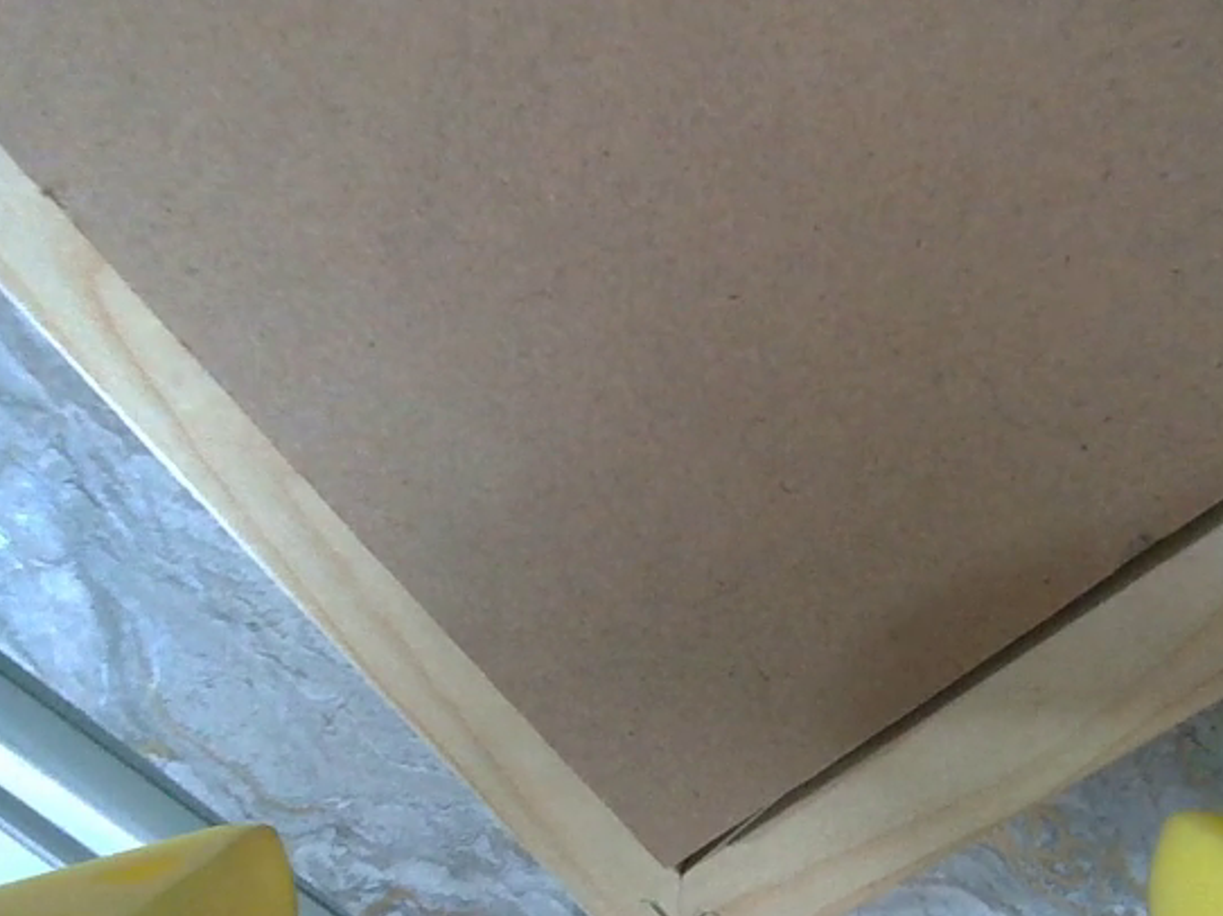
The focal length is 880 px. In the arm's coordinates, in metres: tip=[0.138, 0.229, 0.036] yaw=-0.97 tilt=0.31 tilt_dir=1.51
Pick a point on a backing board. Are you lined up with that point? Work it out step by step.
Backing board: at (732, 326)
Where the gripper would land: (745, 802)
Error right in the image ≈ 0.000 m
Error up in the image ≈ 0.055 m
Image right, in the arm's axes = (cos(yaw), sin(yaw)) = (cos(-0.97), sin(-0.97)) = (0.565, -0.825)
Image up, in the arm's axes = (-sin(yaw), cos(yaw)) = (0.825, 0.565)
Move = error right × image right + error up × image up = 0.000 × (0.565, -0.825) + 0.055 × (0.825, 0.565) = (0.045, 0.031) m
Goal = tip + move = (0.138, 0.229) + (0.045, 0.031) = (0.183, 0.260) m
Length of the move = √(0.045² + 0.031²) = 0.055 m
Lined up (within 0.02 m)? 0.055 ≥ 0.02, so no
